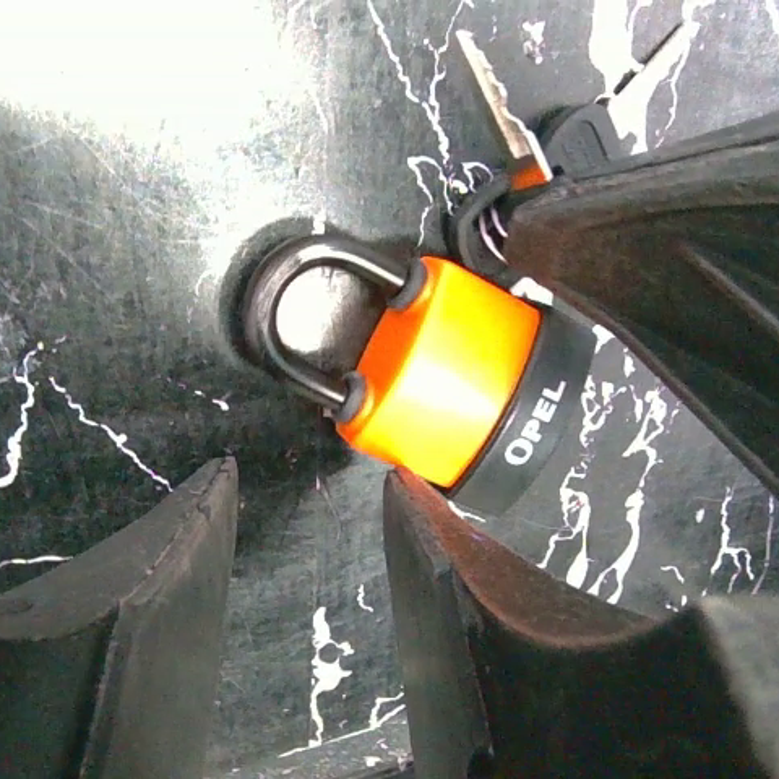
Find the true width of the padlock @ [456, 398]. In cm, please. ~4 centimetres.
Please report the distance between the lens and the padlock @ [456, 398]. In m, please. ~0.14 metres.
